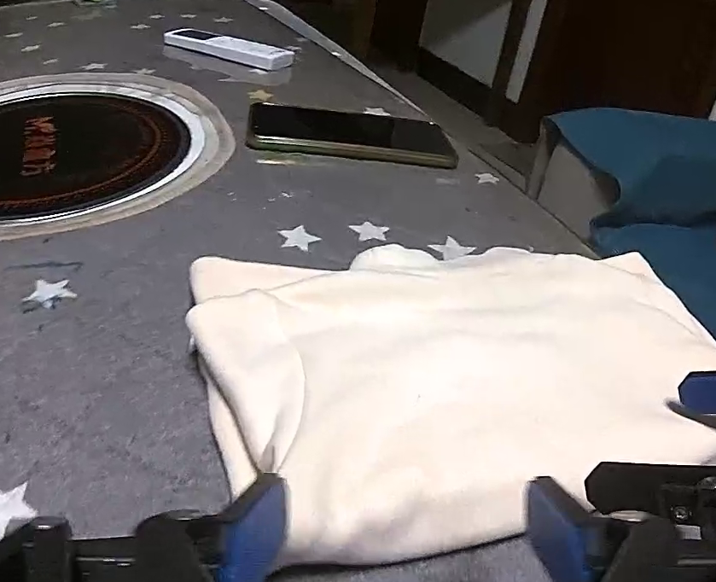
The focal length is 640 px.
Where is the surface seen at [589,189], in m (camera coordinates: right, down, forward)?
(0.452, -0.204, 1.181)

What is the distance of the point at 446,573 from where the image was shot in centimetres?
20.5

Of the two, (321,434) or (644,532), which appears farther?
(321,434)

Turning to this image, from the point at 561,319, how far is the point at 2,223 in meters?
0.331

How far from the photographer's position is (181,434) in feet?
0.783

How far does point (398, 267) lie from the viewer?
32.5 centimetres

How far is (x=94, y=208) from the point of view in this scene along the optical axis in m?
0.376

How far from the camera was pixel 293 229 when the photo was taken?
376 millimetres

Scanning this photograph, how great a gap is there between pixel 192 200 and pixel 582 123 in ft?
3.371

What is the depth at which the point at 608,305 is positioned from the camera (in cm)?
32.5

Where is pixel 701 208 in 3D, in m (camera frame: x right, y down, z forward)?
(0.758, -0.194, 1.257)

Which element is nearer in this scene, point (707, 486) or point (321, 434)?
point (707, 486)

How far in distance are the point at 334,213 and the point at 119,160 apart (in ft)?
0.559

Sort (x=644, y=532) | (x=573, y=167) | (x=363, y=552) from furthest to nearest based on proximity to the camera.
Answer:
(x=573, y=167)
(x=363, y=552)
(x=644, y=532)

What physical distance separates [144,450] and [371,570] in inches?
3.83

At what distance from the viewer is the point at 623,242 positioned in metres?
1.143

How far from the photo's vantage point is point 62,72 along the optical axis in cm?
57.2

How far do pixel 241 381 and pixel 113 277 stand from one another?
126mm

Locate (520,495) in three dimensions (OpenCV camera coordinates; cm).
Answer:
(5.8, 7.3, 21.3)

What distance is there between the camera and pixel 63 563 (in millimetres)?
78

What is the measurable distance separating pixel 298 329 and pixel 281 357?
2.3cm

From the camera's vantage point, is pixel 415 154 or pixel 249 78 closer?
pixel 415 154

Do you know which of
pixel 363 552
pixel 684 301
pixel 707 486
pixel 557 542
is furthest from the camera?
pixel 684 301
